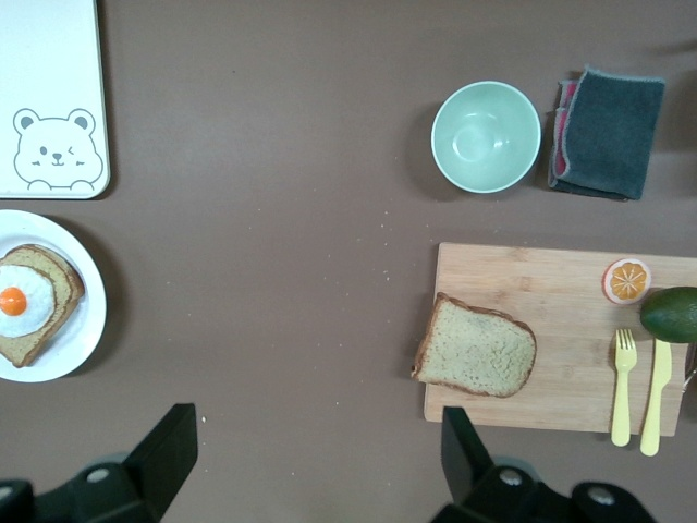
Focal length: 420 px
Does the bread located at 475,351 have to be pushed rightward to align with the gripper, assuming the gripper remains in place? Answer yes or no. no
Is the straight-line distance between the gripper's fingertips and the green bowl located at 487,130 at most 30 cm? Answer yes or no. no
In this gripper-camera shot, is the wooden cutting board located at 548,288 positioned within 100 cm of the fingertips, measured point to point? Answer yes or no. yes
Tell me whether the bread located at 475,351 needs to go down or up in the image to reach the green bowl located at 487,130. up
